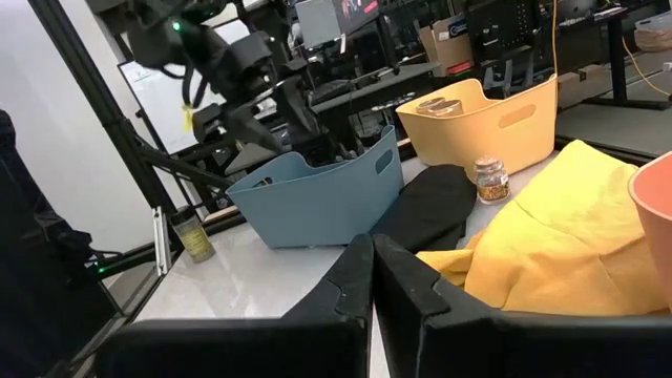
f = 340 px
The fingertips would draw even with the blue bin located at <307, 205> after a forward move of thirty-four centimetres.
To line the gripper up with the yellow cloth located at <557, 260> in its own frame, it must move nine centimetres down.
Of the black cloth located at <423, 221> and the small jar located at <494, 189>, the one the claw is nearest to is the black cloth.
To bring the tool in line with the blue bin, nudge it left.
